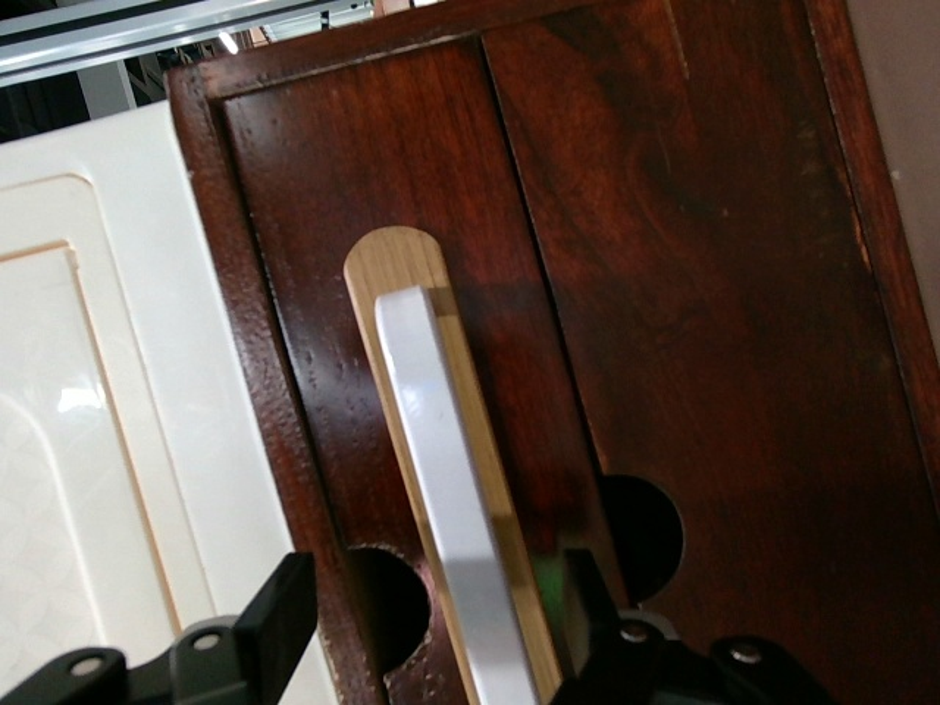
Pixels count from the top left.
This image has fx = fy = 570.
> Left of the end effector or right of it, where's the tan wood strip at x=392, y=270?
left
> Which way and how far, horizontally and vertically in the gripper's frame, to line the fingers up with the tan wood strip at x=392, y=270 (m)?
0.012 left and 0.077 up
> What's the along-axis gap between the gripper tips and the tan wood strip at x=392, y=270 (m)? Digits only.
0.017
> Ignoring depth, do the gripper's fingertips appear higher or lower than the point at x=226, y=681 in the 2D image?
higher
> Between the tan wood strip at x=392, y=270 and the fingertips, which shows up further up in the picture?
the tan wood strip at x=392, y=270
